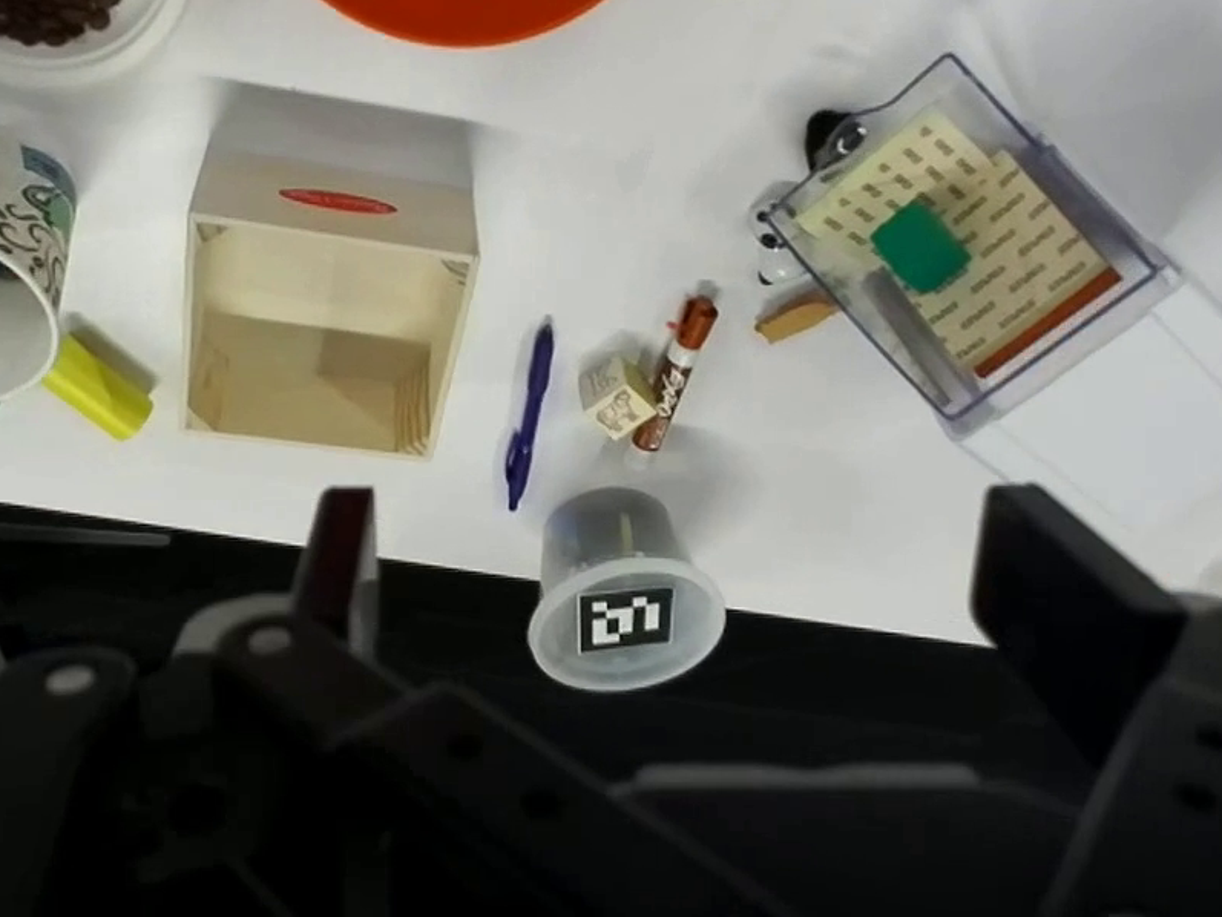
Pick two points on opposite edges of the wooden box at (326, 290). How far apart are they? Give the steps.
True size ≈ 17.7 cm
Edge pixels: (308, 444), (349, 104)
Apparent size = √((349 - 308)² + (444 - 104)²) = 342 px
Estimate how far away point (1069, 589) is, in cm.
13.5
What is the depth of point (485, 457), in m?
0.679
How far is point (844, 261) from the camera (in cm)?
53.5
